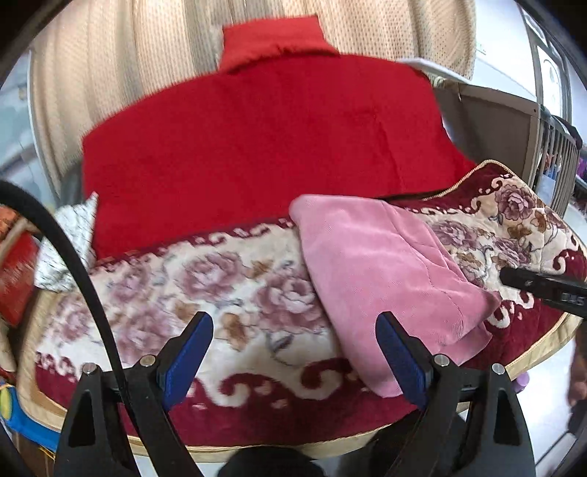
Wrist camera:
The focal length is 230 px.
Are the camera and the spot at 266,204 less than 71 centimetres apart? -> Yes
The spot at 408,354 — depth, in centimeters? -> 7.7 centimetres
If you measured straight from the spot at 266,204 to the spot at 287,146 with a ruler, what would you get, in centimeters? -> 17.0 centimetres
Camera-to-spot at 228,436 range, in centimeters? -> 19.1 centimetres
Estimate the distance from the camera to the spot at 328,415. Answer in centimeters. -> 20.0 centimetres
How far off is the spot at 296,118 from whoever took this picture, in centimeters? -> 54.9 centimetres
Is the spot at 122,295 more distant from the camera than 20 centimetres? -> Yes
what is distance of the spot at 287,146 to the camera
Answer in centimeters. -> 55.8 centimetres
